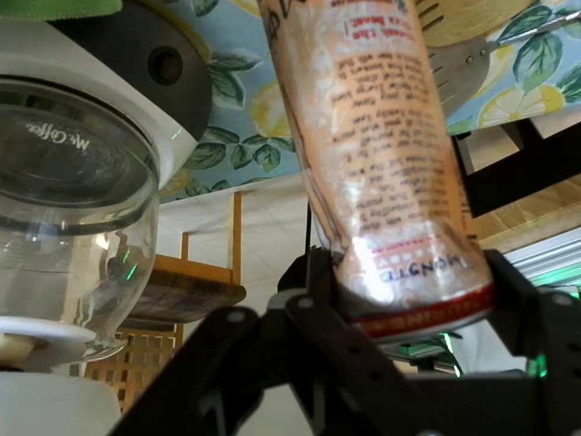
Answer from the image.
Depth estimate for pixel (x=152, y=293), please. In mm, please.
Close to 1550 mm.
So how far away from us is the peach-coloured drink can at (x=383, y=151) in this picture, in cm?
The camera is 13.8 cm from the peach-coloured drink can at (x=383, y=151).
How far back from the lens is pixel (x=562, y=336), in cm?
9.5 cm or so.
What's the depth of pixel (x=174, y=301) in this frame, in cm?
It's roughly 161.9 cm from the lens.
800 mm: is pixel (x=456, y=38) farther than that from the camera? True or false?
false
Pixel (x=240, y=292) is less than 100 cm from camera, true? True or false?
false
